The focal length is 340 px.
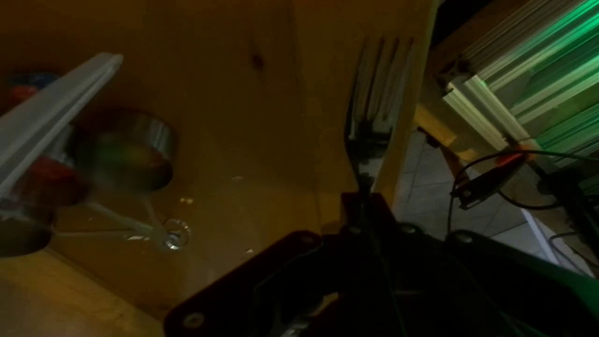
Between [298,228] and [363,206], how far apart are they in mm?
231

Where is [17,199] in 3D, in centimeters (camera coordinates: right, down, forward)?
(-20.2, 2.1, 24.4)

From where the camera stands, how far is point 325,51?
21.3cm

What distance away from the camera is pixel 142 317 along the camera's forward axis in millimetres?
543

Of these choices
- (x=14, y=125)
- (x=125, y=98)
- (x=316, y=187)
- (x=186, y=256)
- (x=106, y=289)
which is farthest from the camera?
(x=106, y=289)

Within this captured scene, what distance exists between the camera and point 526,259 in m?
0.108

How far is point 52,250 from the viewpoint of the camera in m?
0.371

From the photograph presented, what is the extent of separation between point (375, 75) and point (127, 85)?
160mm

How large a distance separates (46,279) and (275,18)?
1.203 ft

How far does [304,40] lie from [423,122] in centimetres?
24.5

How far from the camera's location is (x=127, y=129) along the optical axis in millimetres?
224

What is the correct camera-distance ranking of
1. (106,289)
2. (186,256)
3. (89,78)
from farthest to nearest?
(106,289) > (186,256) > (89,78)

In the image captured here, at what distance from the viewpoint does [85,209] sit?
273mm

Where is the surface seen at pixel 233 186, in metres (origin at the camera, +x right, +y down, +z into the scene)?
(-0.061, 0.015, 0.310)

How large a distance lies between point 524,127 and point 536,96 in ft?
0.179

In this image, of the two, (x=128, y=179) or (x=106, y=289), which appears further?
(x=106, y=289)

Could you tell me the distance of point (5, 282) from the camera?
31.8cm

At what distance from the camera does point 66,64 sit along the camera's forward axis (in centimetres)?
20.1

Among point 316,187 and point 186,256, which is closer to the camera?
point 316,187

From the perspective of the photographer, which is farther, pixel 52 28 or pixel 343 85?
pixel 343 85

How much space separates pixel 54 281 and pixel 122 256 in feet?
0.225

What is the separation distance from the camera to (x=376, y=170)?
0.158 metres

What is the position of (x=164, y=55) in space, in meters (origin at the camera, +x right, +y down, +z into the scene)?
(-0.082, -0.068, 0.204)
